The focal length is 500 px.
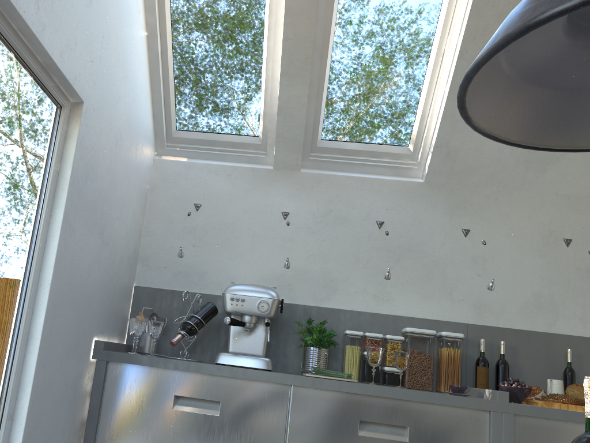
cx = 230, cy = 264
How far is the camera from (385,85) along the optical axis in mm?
3107

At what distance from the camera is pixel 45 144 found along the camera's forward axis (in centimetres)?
209

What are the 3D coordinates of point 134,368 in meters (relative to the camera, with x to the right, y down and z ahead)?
(-0.52, 0.54, 2.63)

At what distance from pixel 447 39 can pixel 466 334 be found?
67.7 inches

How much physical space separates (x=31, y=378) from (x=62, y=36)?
137 centimetres

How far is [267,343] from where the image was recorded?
115 inches

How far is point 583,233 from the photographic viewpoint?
3112 millimetres

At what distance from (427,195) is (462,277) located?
560 mm

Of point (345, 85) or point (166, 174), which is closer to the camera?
point (345, 85)

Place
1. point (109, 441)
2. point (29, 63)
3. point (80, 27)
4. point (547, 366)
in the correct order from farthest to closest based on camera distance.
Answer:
point (547, 366) > point (109, 441) > point (80, 27) > point (29, 63)

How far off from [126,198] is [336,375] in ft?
5.07

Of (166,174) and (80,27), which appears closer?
(80,27)

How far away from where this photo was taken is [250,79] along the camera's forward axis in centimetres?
321

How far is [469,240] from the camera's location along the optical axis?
316 cm

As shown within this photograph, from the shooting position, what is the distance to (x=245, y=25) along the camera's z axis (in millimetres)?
3031

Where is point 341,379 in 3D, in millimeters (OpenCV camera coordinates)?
(550, 586, 2565)

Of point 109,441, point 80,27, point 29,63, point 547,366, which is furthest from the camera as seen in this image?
point 547,366

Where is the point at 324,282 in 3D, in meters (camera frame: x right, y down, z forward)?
(0.58, 0.12, 3.18)

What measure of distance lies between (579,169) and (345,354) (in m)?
1.83

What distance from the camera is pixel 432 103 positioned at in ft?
10.0

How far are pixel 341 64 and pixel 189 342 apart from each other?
1958 mm

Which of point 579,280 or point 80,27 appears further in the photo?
point 579,280

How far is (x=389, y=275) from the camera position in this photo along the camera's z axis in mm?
2847
